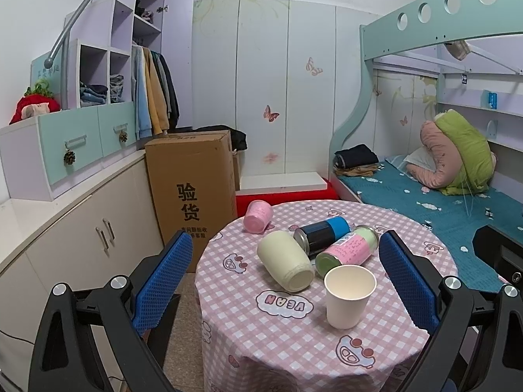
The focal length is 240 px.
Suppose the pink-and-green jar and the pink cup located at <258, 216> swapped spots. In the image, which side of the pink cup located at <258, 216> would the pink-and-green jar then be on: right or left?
left
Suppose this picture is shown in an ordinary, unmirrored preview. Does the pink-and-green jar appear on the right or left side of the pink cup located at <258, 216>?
right
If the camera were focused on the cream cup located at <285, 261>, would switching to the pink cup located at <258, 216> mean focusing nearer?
no
